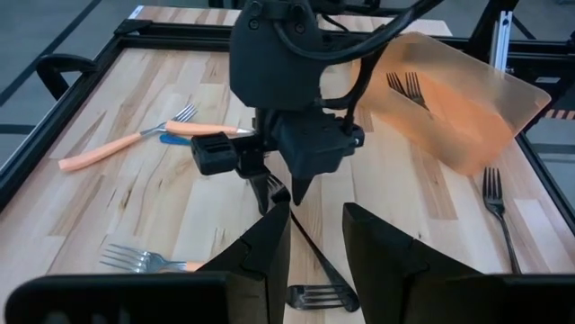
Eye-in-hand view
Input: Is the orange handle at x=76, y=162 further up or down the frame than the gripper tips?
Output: The orange handle at x=76, y=162 is further up in the frame.
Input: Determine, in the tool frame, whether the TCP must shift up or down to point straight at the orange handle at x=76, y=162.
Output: Move down.
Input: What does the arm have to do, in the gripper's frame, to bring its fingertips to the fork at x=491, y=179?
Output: It's 10.8 inches right, 4.1 inches down and 11.1 inches forward in the gripper's frame.
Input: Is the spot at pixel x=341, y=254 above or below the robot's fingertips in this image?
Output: The spot at pixel x=341, y=254 appears below the robot's fingertips in the image.
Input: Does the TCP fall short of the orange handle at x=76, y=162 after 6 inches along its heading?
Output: Yes
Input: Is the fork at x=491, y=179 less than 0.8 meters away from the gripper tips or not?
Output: Yes
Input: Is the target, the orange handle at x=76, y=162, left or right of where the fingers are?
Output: Left, I think.
